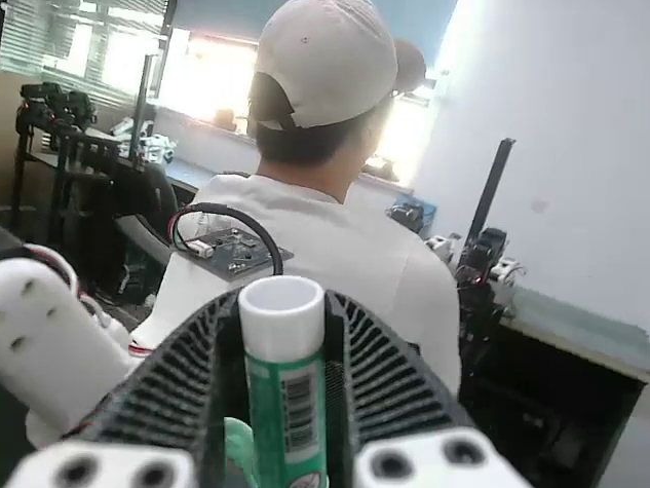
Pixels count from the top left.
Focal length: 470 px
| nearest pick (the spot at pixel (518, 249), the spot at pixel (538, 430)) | the spot at pixel (538, 430) |
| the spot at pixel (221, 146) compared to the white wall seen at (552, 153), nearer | the white wall seen at (552, 153) |
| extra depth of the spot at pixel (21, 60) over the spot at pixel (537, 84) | 0.68 m |
